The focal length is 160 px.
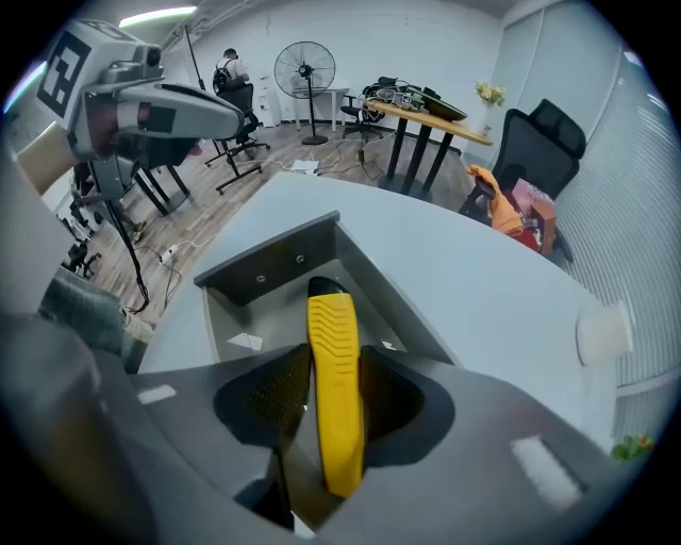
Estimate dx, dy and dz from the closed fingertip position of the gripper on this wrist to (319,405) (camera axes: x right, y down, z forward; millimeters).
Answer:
(-5, 33, -22)

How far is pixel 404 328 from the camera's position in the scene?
0.316 ft

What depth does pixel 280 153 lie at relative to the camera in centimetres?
182.5

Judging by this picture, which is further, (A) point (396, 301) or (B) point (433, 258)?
(B) point (433, 258)

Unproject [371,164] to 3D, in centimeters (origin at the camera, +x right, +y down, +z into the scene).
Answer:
(37.1, -119.7, 161.7)

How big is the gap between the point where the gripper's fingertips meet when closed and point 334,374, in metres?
0.020

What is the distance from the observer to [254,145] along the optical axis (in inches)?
73.88

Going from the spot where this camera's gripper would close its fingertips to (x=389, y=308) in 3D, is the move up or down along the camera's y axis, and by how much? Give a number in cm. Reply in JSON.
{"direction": "up", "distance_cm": 2.8}

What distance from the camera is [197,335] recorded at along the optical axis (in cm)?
11.3

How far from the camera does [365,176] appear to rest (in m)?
1.490

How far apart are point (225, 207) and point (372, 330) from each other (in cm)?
182.2

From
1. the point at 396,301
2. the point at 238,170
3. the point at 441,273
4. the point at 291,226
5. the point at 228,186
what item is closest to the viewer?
the point at 396,301

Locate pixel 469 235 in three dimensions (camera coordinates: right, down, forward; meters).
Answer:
(0.173, -0.046, 0.177)

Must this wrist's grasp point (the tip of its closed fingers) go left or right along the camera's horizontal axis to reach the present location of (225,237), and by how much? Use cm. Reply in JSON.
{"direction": "left", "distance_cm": 13.0}

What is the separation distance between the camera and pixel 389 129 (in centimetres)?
222.8

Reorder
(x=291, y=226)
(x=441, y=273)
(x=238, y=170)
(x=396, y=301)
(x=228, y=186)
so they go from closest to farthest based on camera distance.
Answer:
(x=396, y=301) < (x=441, y=273) < (x=291, y=226) < (x=228, y=186) < (x=238, y=170)

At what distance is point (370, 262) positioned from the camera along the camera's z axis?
0.099 metres

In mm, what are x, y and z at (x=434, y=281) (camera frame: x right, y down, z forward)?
(94, 11, 145)

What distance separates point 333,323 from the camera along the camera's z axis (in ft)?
0.339

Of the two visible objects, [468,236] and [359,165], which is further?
[359,165]

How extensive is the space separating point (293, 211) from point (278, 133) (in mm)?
3386

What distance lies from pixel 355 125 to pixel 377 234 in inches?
136.94

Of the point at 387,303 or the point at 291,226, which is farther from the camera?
the point at 291,226

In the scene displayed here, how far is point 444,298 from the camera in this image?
0.136m

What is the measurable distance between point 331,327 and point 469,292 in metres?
0.144

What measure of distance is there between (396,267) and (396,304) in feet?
0.220

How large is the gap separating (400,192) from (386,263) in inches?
54.21
